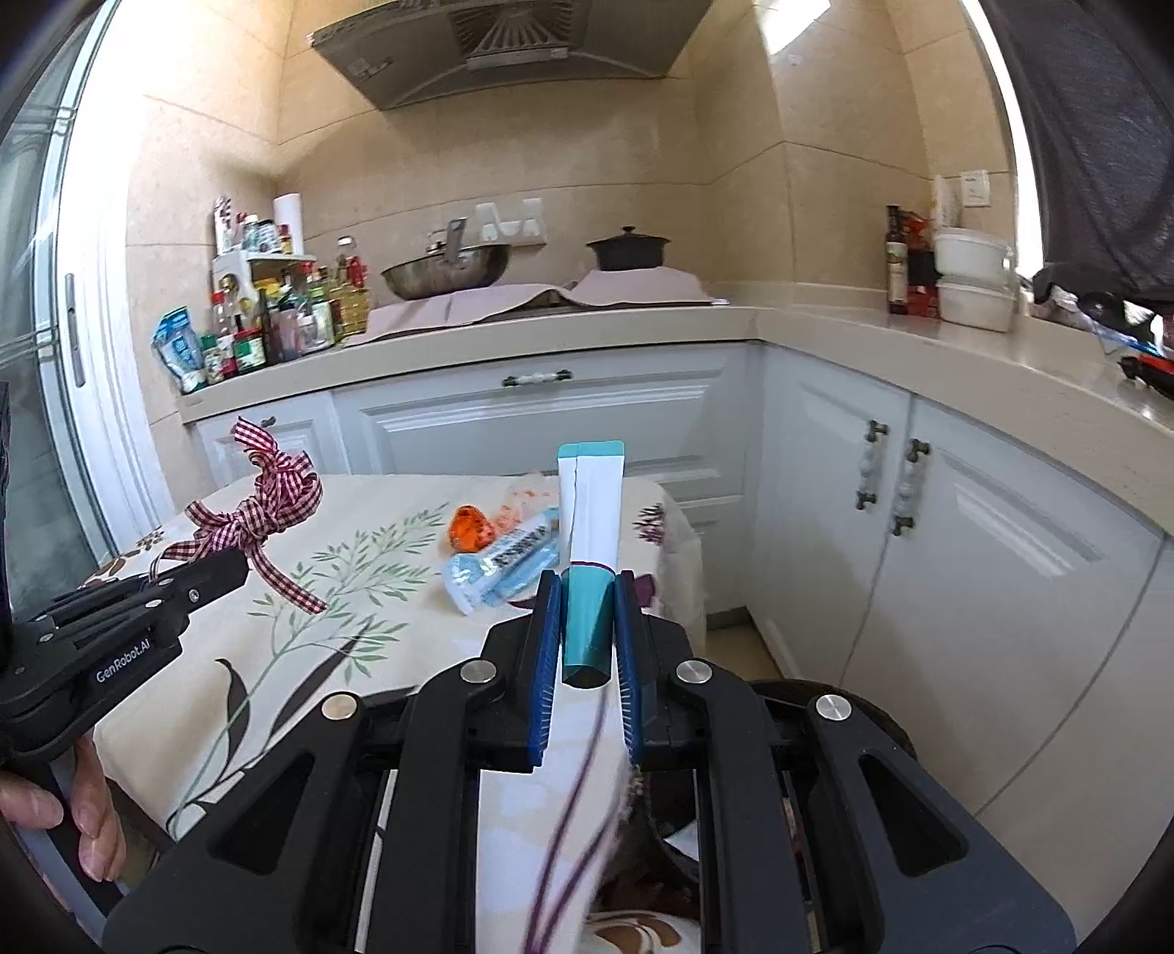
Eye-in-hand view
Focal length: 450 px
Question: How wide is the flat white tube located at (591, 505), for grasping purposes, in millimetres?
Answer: 16

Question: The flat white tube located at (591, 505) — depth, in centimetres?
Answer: 14.4

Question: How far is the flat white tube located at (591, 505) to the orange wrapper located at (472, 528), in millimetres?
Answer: 269

